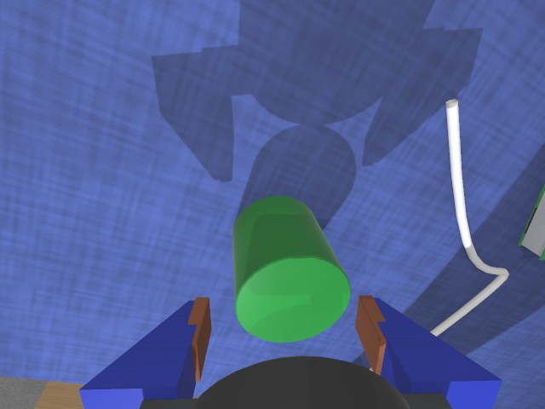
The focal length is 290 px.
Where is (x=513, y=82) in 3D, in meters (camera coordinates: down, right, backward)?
(-0.077, 0.151, -0.183)

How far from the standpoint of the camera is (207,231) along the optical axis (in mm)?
201

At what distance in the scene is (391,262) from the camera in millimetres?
239

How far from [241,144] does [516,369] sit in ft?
1.409

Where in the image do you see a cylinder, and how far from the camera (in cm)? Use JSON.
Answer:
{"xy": [285, 272], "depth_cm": 14.1}

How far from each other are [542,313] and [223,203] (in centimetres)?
35.4

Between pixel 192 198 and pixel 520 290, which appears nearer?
pixel 192 198

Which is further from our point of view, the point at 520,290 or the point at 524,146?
the point at 520,290

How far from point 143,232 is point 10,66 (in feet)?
0.357

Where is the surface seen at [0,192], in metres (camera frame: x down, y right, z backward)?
(-0.007, -0.158, -0.169)

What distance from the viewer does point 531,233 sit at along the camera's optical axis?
0.240m

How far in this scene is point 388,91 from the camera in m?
0.174

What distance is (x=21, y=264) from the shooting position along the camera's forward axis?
192mm

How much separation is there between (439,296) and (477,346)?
10.9 cm

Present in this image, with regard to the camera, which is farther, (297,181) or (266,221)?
(297,181)

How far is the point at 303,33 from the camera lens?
154 mm

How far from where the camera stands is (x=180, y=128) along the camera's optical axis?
16.7cm

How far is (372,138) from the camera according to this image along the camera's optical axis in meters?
0.187
